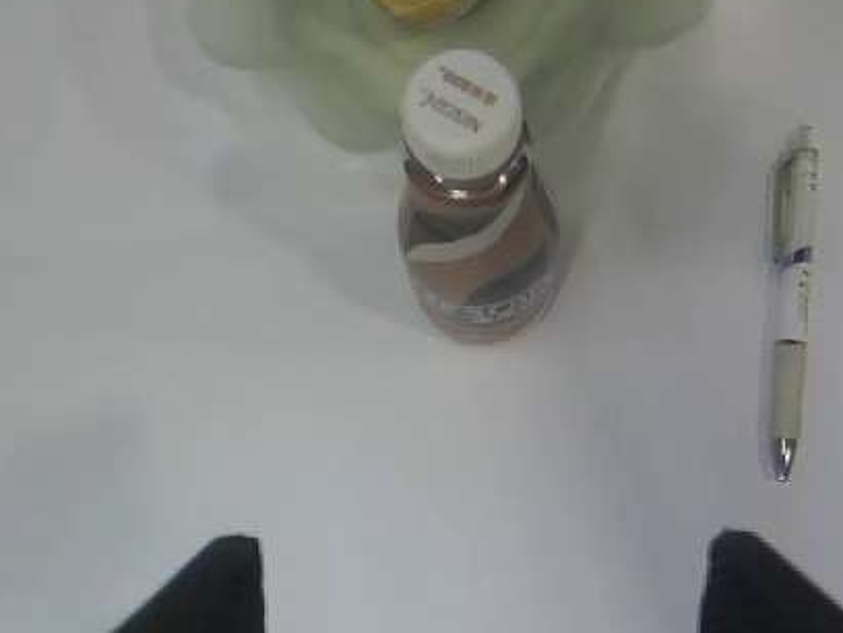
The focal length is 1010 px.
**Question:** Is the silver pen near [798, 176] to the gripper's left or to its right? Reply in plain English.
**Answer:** Relative to the gripper, the silver pen is on the right.

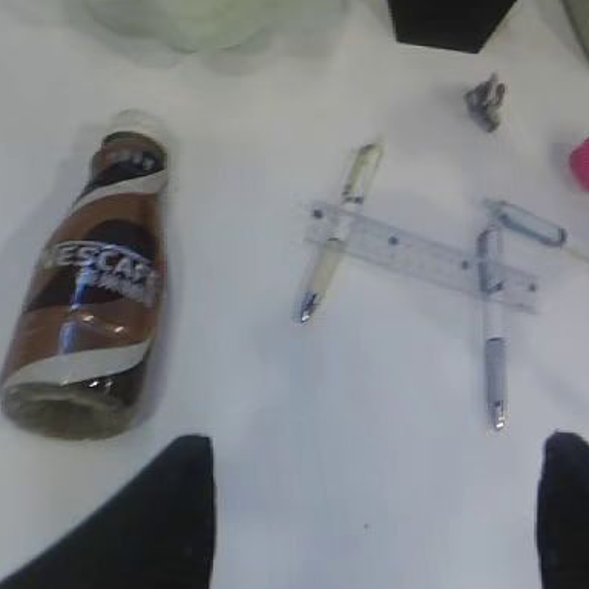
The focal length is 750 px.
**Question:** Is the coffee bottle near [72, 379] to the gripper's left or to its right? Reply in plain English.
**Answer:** Relative to the gripper, the coffee bottle near [72, 379] is on the left.

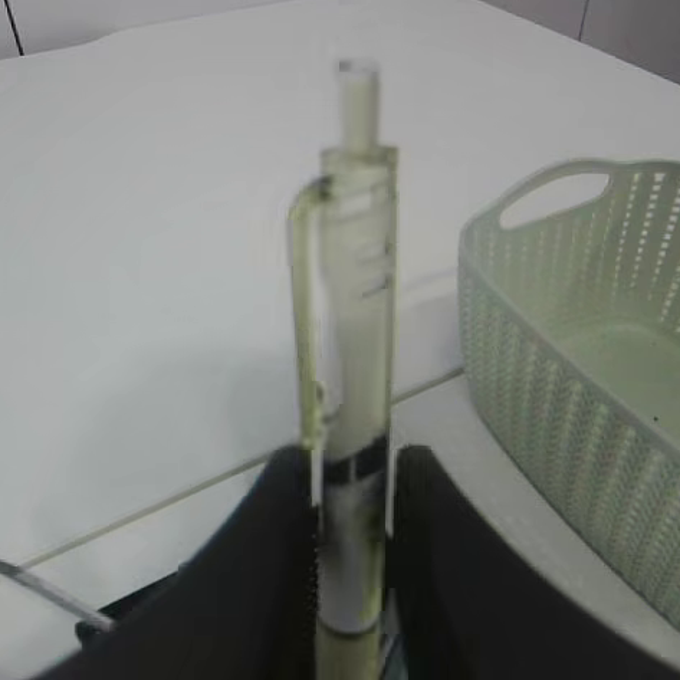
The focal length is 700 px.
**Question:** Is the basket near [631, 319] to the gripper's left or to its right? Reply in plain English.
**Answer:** Relative to the gripper, the basket is on the right.

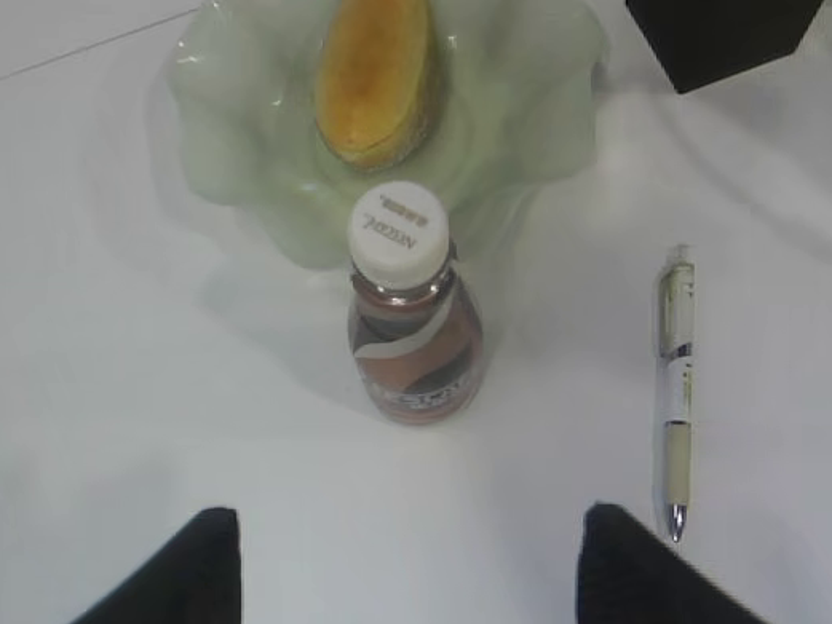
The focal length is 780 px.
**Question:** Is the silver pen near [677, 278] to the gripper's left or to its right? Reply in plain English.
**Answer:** Relative to the gripper, the silver pen near [677, 278] is on the right.

